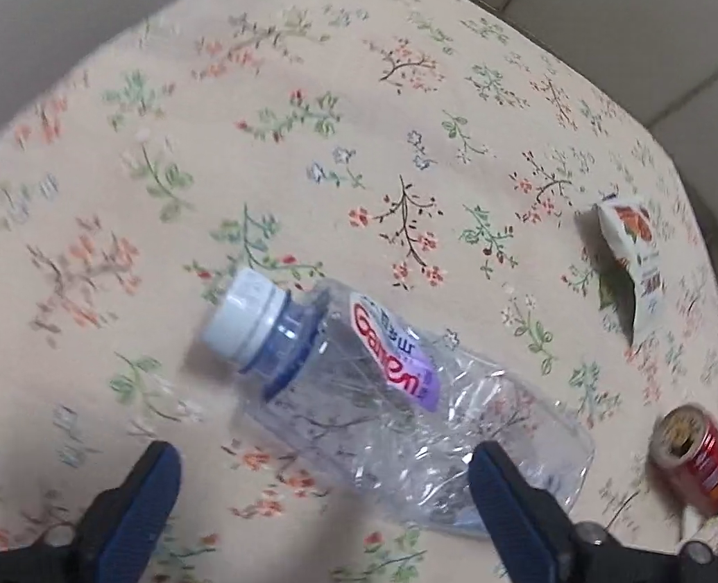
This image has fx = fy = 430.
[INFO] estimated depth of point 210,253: 16.4 centimetres
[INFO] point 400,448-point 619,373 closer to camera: point 400,448
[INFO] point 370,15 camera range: 23.9 centimetres
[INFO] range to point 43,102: 15.5 centimetres
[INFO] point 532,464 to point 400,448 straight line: 6.9 centimetres
